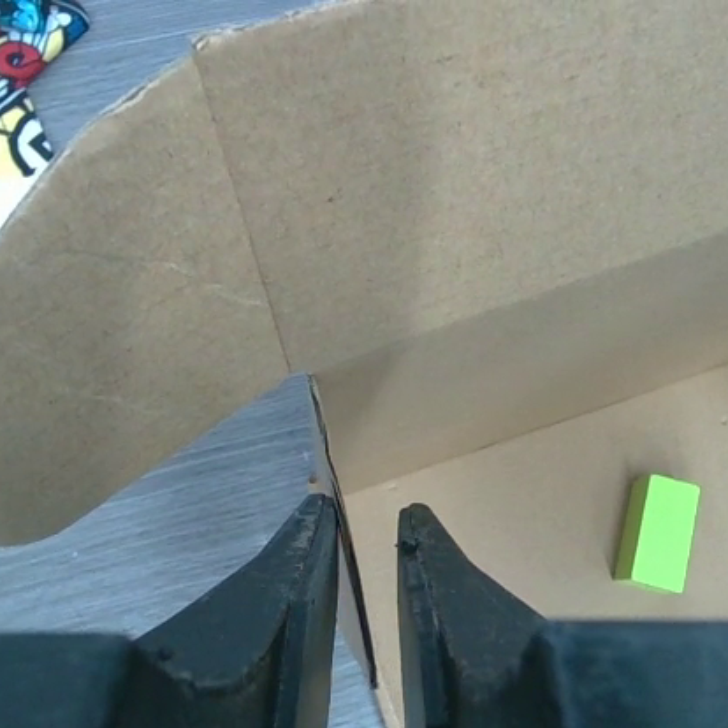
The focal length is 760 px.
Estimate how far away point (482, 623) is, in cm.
8.5
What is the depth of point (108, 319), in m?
0.11
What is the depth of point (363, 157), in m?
0.11
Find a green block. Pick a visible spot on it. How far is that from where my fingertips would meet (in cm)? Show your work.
Where the fingertips would meet: at (365, 518), depth ≈ 14.9 cm
Green block: at (660, 500), depth ≈ 35.4 cm
Ahead = object depth - fingertip depth = 35.4 - 14.9 = 20.5 cm
Right of the fingertips ≈ 13.4 cm
Down from the fingertips ≈ 1.6 cm
Total distance = √(ahead² + right² + down²) = √(20.5² + 13.4² + 1.6²) = 24.5 cm
